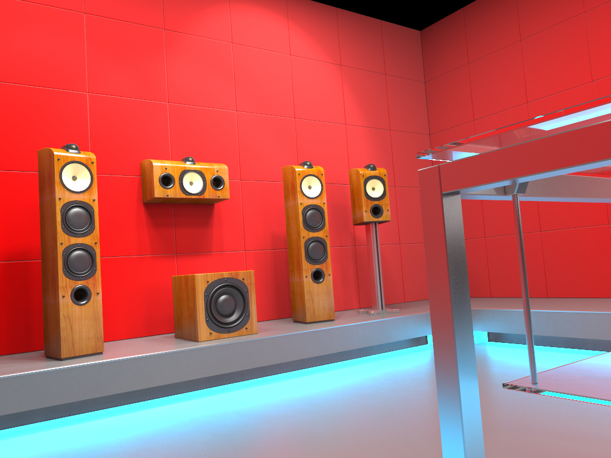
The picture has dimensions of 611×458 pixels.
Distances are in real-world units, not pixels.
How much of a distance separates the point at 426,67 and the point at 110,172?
3.10m

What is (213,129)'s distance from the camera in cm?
365

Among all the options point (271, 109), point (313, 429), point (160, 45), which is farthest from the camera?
point (271, 109)

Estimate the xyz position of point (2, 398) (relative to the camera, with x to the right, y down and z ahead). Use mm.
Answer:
(-1216, 680, 2120)

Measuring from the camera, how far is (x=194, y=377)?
2.58m

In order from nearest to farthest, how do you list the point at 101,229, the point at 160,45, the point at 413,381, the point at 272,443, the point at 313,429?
the point at 272,443
the point at 313,429
the point at 413,381
the point at 101,229
the point at 160,45

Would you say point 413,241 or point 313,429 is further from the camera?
point 413,241

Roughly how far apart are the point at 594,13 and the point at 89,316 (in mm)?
3763

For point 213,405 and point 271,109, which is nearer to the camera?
point 213,405

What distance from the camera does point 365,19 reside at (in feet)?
15.1

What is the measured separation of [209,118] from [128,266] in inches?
45.3

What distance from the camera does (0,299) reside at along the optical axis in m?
2.84

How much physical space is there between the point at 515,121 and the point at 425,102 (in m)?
0.98

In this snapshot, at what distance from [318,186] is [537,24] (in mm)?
2177

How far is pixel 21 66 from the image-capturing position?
3010mm

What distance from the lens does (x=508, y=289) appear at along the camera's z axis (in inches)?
167

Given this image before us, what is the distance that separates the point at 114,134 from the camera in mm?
3269

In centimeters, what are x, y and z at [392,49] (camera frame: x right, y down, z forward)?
(78, -161, 474)

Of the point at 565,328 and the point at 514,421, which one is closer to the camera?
the point at 514,421

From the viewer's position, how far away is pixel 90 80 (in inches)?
127

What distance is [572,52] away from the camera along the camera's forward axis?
379cm

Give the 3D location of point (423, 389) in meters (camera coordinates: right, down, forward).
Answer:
(0.55, 0.75, 2.47)

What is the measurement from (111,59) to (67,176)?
3.54 feet
